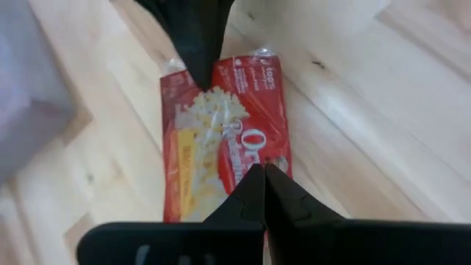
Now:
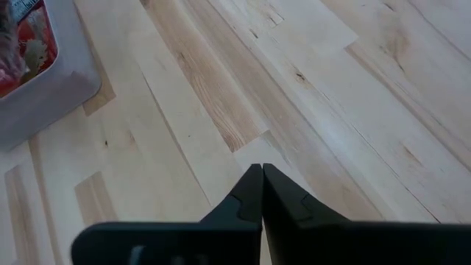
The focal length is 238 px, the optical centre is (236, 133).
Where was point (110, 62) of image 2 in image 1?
[81, 77]
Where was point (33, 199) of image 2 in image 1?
[22, 250]
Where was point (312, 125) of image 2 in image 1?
[342, 130]
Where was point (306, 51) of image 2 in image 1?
[321, 28]
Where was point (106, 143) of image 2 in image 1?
[90, 177]
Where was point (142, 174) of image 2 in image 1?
[136, 212]
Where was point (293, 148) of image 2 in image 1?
[320, 164]
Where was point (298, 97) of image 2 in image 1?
[318, 93]
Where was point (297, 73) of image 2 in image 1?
[314, 60]
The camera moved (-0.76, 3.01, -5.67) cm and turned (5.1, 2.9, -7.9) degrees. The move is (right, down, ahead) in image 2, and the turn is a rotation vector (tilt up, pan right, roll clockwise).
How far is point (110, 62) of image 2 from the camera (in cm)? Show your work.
In image 1: (81, 77)
Lens distortion: small
Without the rotation = (81, 77) rotated by (-5.1, -2.9, 7.9) degrees = (75, 76)
Disparity in x = 75 - 110 = -35 px
Pixels from centre = 75 - 236 = -161 px
Depth = (focal length * move right - pixels from centre * move ahead) / disparity = (238 * (-0.76) - (-161) * (-5.67)) / (-35) = (-180.88 - 912.87) / (-35) = -1093.75 / (-35) = 31.2 cm
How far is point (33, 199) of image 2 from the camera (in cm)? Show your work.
In image 1: (22, 250)
Lens distortion: small
Without the rotation = (22, 250) rotated by (-5.1, -2.9, 7.9) degrees = (-29, 249)
Disparity in x = -29 - 33 = -62 px
Pixels from centre = -29 - 236 = -265 px
Depth = (focal length * move right - pixels from centre * move ahead) / disparity = (238 * (-0.76) - (-265) * (-5.67)) / (-62) = (-180.88 - 1502.55) / (-62) = -1683.43 / (-62) = 27.2 cm
